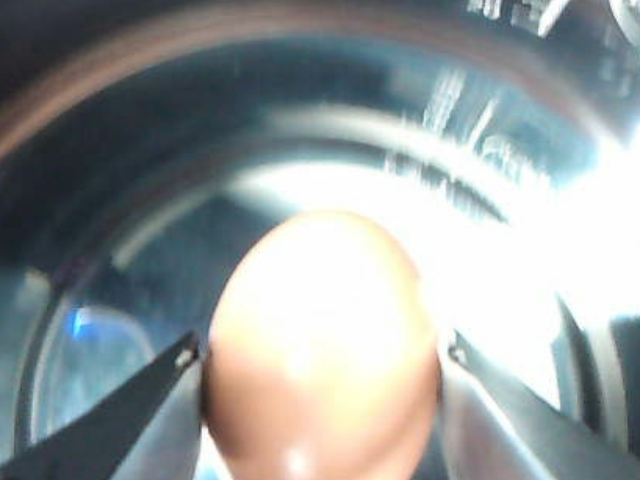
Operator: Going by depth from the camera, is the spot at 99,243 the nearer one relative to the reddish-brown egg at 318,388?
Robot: No.
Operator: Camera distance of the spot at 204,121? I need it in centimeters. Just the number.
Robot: 18.2
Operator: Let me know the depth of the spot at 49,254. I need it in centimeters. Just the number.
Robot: 17.8
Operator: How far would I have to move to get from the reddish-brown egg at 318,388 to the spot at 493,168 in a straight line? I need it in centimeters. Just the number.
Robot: 9.4
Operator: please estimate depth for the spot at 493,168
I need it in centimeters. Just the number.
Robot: 17.8
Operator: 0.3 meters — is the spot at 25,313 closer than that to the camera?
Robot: Yes.
